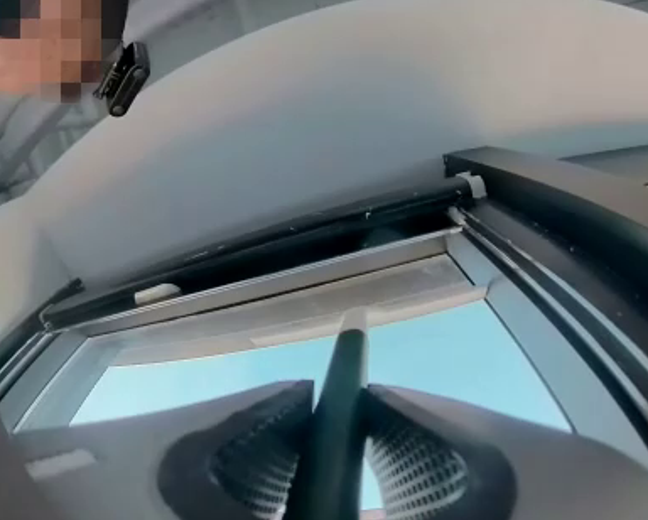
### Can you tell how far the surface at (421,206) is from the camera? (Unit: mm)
248

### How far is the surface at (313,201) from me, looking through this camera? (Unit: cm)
38.5

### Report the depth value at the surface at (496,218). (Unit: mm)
195

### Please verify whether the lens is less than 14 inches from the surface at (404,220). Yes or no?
Yes.

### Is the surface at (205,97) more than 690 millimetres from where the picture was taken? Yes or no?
No.

